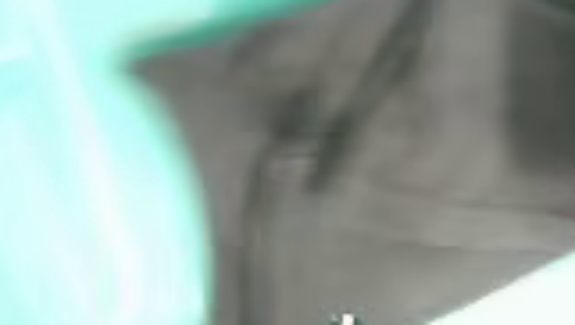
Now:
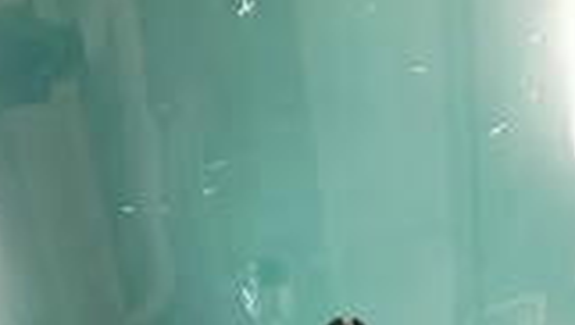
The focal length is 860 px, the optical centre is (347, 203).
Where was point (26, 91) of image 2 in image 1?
out of view
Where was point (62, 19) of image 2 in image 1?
out of view
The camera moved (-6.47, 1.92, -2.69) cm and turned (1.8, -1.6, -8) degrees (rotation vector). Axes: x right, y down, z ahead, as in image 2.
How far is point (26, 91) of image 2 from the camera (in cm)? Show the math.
In image 1: out of view, so can't triangulate
Depth ≈ 30.6 cm
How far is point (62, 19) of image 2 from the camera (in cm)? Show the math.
In image 1: out of view, so can't triangulate
Depth ≈ 30.4 cm
